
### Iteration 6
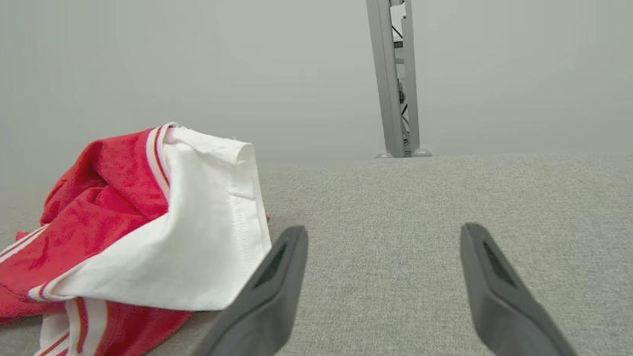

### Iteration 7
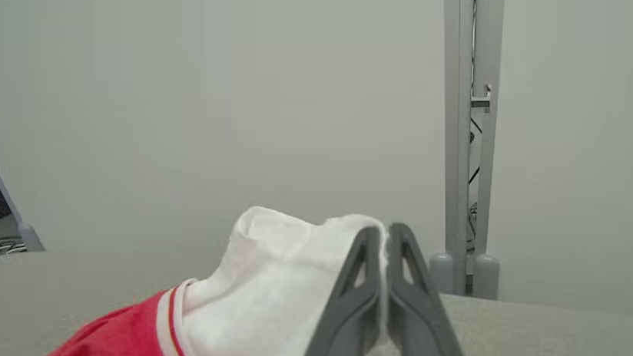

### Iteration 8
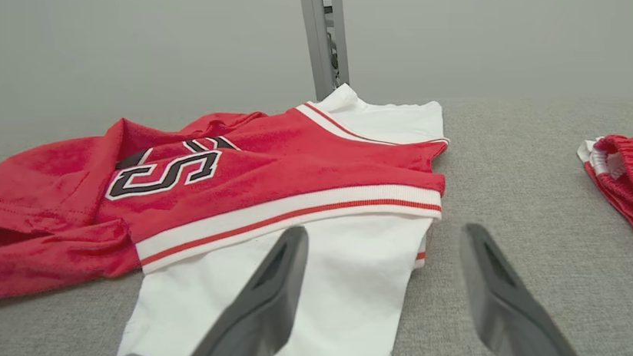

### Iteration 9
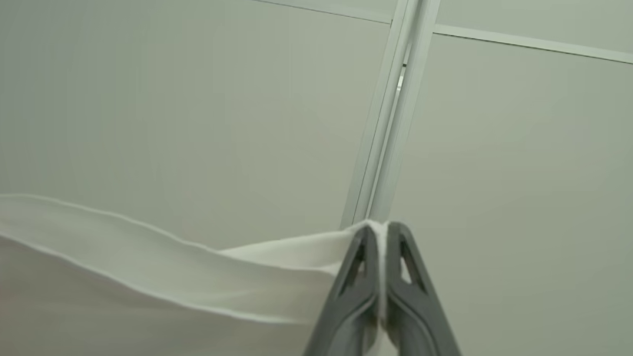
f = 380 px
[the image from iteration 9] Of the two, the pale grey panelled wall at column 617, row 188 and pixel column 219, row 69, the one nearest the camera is the pale grey panelled wall at column 617, row 188.
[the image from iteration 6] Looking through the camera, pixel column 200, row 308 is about 0.229 m away.
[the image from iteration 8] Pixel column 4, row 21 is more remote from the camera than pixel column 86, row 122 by 0.291 m.
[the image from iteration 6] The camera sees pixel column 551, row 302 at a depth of 0.193 m.
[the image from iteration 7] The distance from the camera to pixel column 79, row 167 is 0.849 m.
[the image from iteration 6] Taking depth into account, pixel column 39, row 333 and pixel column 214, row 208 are 0.138 m apart.
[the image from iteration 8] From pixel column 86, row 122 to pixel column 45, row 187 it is 0.244 m.
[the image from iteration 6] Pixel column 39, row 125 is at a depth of 0.902 m.
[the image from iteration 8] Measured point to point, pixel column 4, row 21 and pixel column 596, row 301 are 0.962 m apart.
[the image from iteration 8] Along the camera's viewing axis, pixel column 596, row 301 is 0.166 m out.
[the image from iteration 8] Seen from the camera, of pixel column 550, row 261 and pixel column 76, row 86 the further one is pixel column 76, row 86.
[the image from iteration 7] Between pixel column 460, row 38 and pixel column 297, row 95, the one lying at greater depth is pixel column 297, row 95.
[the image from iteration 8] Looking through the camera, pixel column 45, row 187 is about 0.246 m away.
